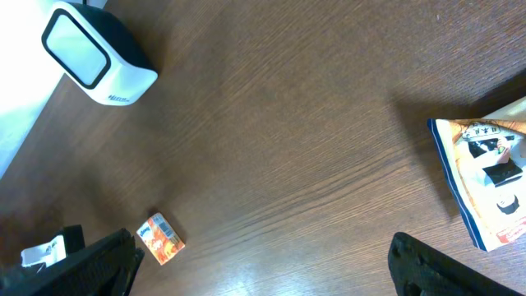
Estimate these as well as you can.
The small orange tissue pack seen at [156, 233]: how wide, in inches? Around 2.1 inches across.
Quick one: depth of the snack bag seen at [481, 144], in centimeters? The depth is 21.3 centimeters.
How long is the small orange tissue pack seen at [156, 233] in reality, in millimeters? Estimated 76 millimeters.
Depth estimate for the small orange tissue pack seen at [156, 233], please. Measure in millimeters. Depth: 453 millimeters.
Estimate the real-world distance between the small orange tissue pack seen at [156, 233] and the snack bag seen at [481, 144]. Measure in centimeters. Best guess: 45.3 centimeters.
